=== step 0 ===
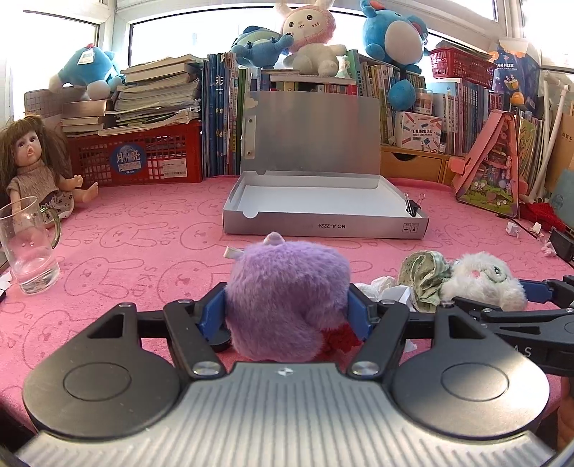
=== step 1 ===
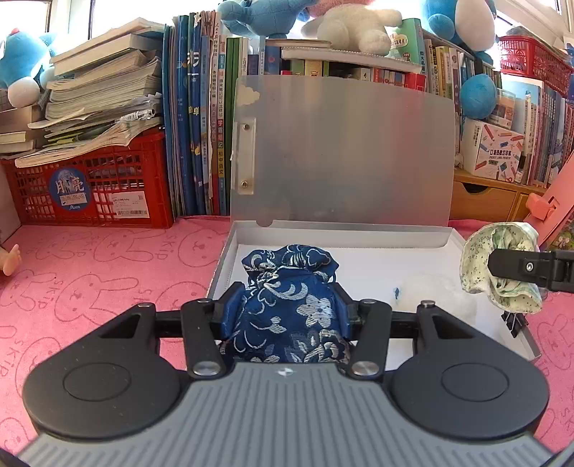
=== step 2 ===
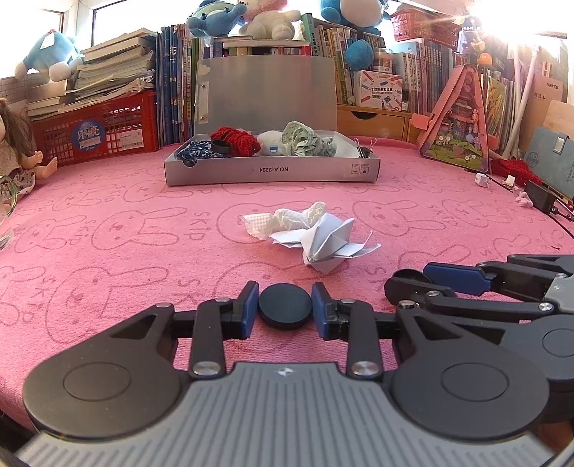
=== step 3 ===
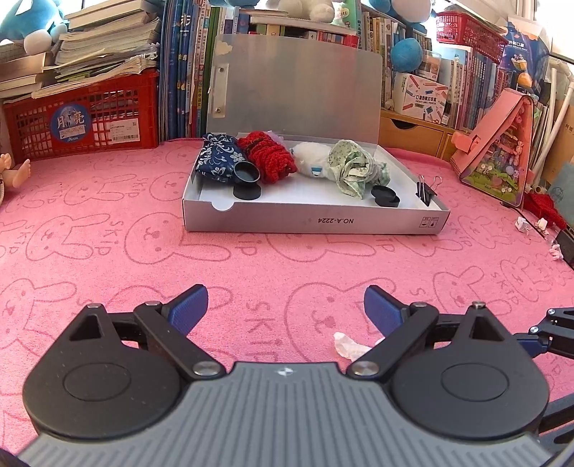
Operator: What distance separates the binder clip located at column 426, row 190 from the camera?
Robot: It's roughly 12 in from the lens.
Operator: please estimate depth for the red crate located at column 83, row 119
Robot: Estimated at 14 in.
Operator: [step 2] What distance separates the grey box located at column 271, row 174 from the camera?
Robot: Somewhere near 14 in.
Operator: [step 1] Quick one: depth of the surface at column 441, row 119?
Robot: Looks like 12 in.
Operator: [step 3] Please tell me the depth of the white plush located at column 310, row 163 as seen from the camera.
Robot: Its depth is about 14 in.
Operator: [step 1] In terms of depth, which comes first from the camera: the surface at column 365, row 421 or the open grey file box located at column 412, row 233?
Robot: The surface at column 365, row 421 is closer.
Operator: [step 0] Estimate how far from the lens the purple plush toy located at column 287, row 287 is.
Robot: The camera is 5 in from the purple plush toy located at column 287, row 287.
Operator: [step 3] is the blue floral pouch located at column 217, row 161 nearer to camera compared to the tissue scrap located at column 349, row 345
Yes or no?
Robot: No
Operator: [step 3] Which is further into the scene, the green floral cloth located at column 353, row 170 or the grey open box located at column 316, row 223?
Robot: The green floral cloth is deeper.
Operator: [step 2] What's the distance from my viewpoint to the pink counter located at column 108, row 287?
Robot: Close to 6 in.
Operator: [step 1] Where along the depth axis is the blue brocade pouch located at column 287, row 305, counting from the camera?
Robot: It's roughly 5 in from the lens.
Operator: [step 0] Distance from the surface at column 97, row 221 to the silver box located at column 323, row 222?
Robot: That's roughly 15 in.
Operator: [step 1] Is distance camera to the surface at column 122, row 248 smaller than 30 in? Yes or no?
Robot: Yes
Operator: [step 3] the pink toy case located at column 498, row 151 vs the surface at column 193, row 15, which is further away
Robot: My answer is the pink toy case located at column 498, row 151.
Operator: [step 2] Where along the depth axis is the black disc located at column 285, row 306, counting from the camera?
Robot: Roughly 6 in.
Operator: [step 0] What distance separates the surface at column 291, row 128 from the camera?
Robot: The depth is 22 in.
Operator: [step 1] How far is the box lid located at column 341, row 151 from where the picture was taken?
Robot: Somewhere near 13 in.
